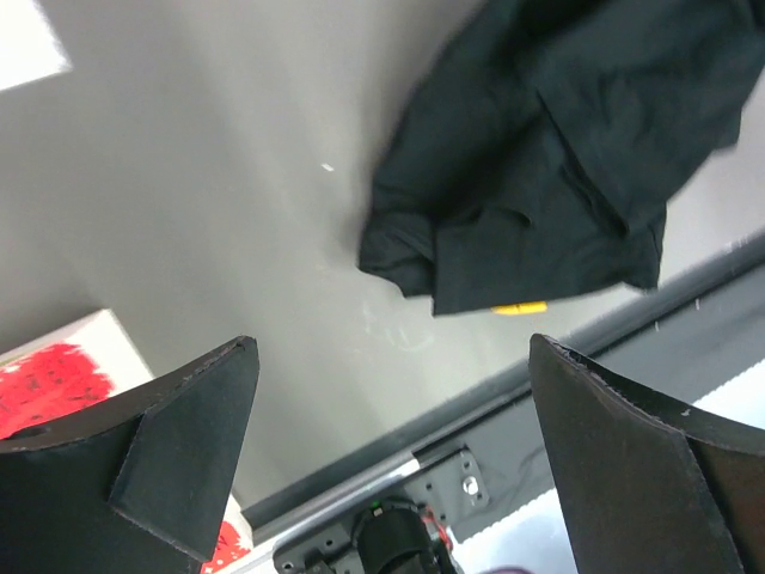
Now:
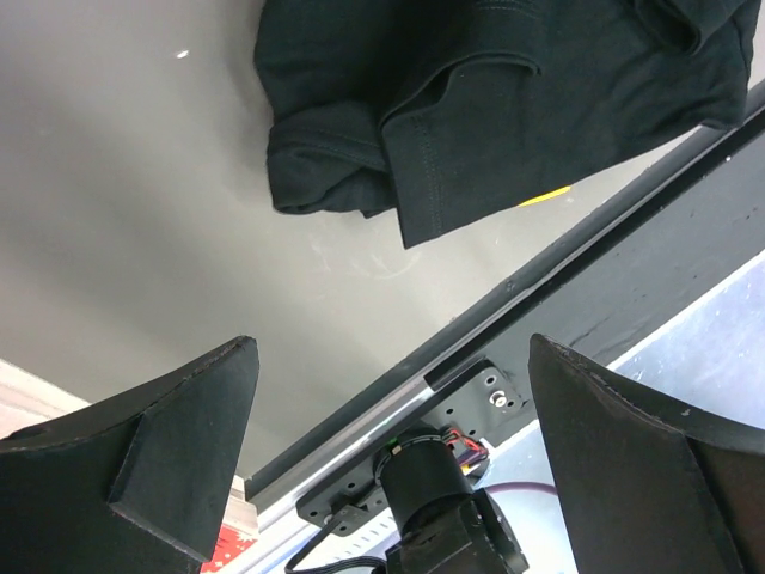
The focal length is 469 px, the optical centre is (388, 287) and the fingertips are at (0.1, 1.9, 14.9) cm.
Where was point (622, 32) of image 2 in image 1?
[584, 219]
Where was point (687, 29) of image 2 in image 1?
[622, 224]
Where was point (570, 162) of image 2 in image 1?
[547, 288]
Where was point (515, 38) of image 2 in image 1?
[524, 202]
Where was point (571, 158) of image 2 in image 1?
[548, 286]
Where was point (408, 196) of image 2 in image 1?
[443, 279]
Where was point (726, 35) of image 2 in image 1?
[645, 233]
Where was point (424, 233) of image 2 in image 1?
[448, 307]
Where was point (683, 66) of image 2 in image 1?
[619, 245]
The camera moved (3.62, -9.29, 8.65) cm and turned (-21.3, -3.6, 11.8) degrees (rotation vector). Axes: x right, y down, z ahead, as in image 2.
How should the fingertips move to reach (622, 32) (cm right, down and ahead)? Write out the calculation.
In image 1: (584, 219)
Lens distortion: small
Without the rotation = (584, 219) rotated by (21.3, 3.6, -11.8) degrees = (613, -36)
Disparity in y = -36 - 32 = -68 px
Pixels from centre = -36 - 287 = -323 px
Depth = (focal length × move down - pixels from centre × move ahead) / disparity = (469 × (-9.29) - (-323) × 8.65) / (-68) = (-4357.01 - (-2793.95)) / (-68) = -1563.06 / (-68) = 23.0 cm
Right of the camera ≈ 11.6 cm
Down from the camera ≈ -12.7 cm
Offset = (right, down, depth) - fingertips = (11.6, -12.7, 23.0) - (0.1, 1.9, 14.9) = (11.5, -14.6, 8.1) cm
If I closed now, would that point be between the fingertips? no
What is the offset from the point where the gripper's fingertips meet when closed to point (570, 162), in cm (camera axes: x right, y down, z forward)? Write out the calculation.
In image 1: (547, 288)
Lens distortion: small
Without the rotation = (547, 288) rotated by (21.3, 3.6, -11.8) degrees = (574, 63)
Disparity in y = 63 - 162 = -99 px
Pixels from centre = 63 - 287 = -224 px
Depth = (focal length × move down - pixels from centre × move ahead) / disparity = (469 × (-9.29) - (-224) × 8.65) / (-99) = (-4357.01 - (-1937.6)) / (-99) = -2419.41 / (-99) = 24.4 cm
Right of the camera ≈ 9.6 cm
Down from the camera ≈ -6.6 cm
Offset = (right, down, depth) - fingertips = (9.6, -6.6, 24.4) - (0.1, 1.9, 14.9) = (9.5, -8.5, 9.5) cm
If I closed now, would that point be between the fingertips? no
